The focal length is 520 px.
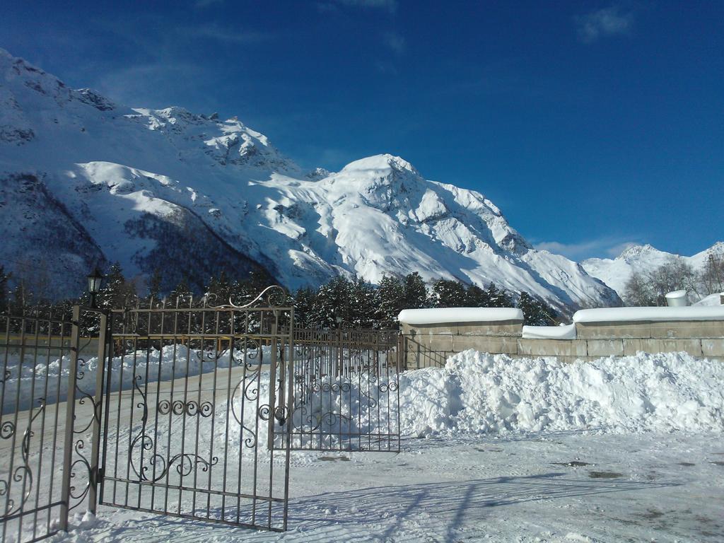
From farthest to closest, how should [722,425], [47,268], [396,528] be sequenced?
1. [47,268]
2. [722,425]
3. [396,528]

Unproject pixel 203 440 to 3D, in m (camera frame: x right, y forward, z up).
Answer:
(-2.95, 9.62, -3.14)

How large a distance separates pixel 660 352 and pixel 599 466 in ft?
22.1

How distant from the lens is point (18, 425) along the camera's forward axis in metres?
11.1

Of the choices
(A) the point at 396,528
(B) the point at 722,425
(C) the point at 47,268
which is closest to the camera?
(A) the point at 396,528

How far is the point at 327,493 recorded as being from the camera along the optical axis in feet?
21.0

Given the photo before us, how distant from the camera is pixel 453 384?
11664mm

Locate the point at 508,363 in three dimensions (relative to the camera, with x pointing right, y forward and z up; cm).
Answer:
(364, 1286, -227)

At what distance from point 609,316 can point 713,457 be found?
592cm

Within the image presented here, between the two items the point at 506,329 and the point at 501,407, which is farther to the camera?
the point at 506,329

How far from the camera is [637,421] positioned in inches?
414

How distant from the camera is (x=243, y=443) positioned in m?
8.70

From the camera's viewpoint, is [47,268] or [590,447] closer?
[590,447]

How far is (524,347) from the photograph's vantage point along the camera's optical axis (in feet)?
47.9

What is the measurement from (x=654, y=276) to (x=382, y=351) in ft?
252

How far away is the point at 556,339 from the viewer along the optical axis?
14.1 m

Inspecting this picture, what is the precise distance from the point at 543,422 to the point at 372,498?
231 inches

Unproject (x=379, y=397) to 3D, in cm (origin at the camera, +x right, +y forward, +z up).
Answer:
(36, 1083, -263)

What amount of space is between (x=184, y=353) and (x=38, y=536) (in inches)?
916

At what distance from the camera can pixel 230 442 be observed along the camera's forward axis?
9.16m

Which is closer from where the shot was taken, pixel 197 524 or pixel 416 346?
pixel 197 524

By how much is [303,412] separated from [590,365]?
6.87m

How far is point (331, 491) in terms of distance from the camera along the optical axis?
259 inches
